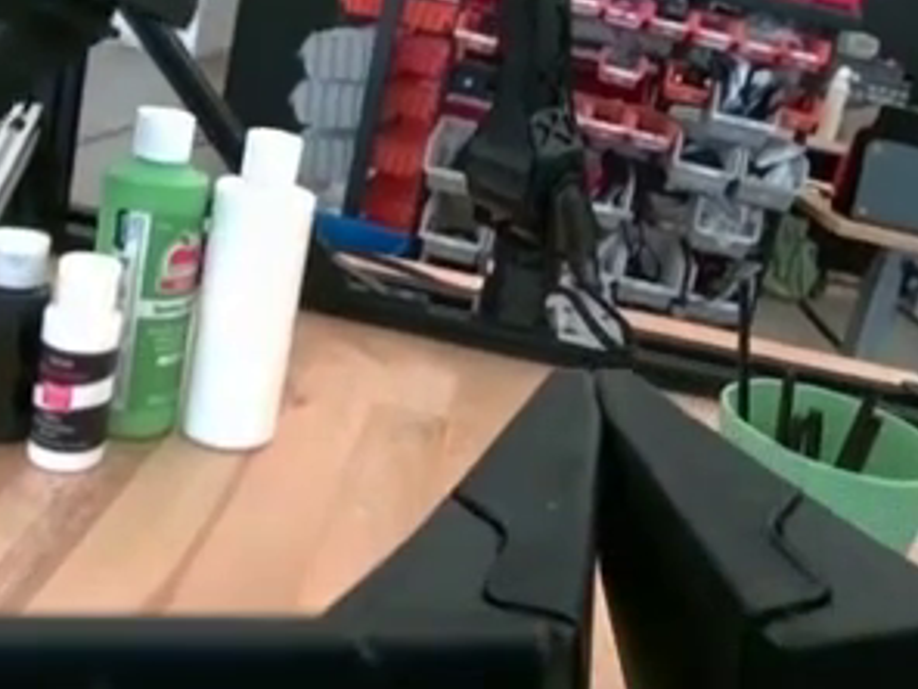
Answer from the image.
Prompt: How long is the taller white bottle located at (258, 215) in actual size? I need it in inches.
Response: Estimated 6.5 in.

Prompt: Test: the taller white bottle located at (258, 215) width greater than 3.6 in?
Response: nope

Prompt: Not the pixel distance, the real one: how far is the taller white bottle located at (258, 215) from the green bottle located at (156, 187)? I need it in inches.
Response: Looks like 1.9 in.

